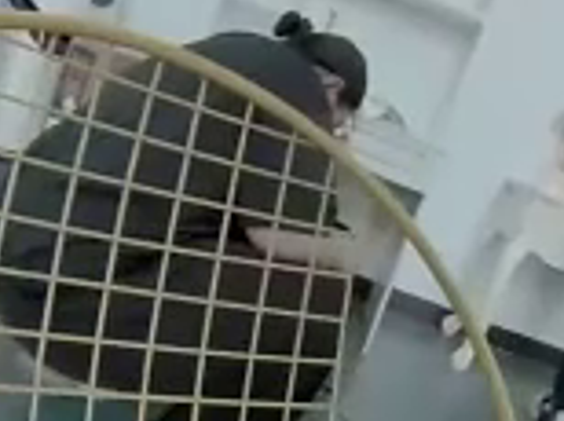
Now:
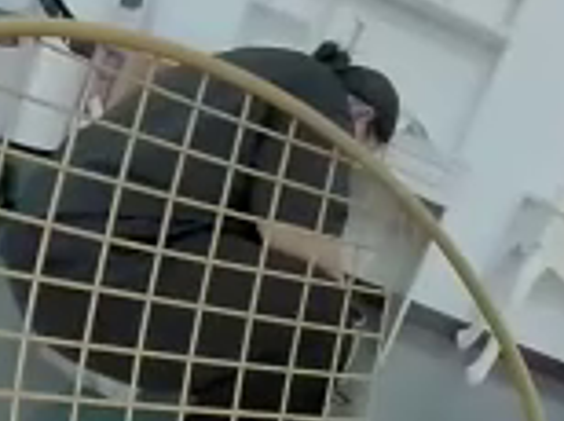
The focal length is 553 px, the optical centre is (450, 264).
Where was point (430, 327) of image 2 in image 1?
[414, 314]
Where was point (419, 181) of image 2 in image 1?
[394, 167]
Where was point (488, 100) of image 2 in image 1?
[464, 84]
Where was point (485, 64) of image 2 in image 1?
[460, 47]
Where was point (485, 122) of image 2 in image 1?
[461, 106]
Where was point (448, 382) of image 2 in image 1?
[433, 369]
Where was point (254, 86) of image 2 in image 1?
[199, 71]
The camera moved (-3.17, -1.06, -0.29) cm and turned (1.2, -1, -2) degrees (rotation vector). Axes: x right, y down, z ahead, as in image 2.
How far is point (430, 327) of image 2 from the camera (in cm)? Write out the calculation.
Match in image 1: (414, 314)
Lens distortion: small
Corrected for the turn = (414, 314) rotated by (-1.2, 1, 2) degrees = (422, 325)
Shift in x = 422 - 430 = -8 px, too small to triangulate
Depth ≈ 247.5 cm
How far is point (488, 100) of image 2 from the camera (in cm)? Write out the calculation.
Match in image 1: (464, 84)
Lens distortion: small
Corrected for the turn = (464, 84) rotated by (-1.2, 1, 2) degrees = (480, 97)
Shift in x = 480 - 488 = -8 px, too small to triangulate
Depth ≈ 220.4 cm
